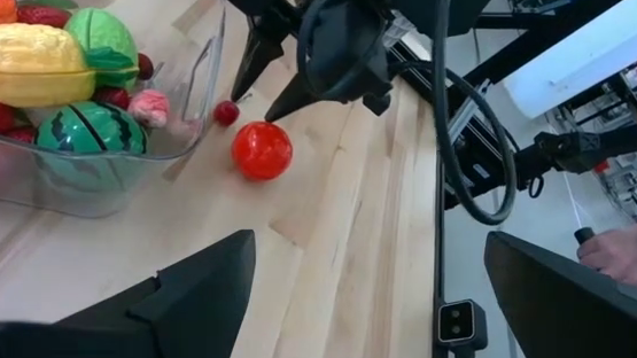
depth at the tupperware @ x=71, y=121 (inches): 8.5
closer to camera (the spot at x=249, y=57 vs the spot at x=611, y=208): spot at x=249, y=57
farther of the spot at x=206, y=145 and the spot at x=338, y=43: spot at x=206, y=145
the spot at x=72, y=197/the spot at x=208, y=82 farther from lens: spot at x=208, y=82
Euclidean distance the spot at x=208, y=82 to the tupperware @ x=71, y=121 (inches): 6.7
distance camera to the spot at x=187, y=317 (inches): 2.7
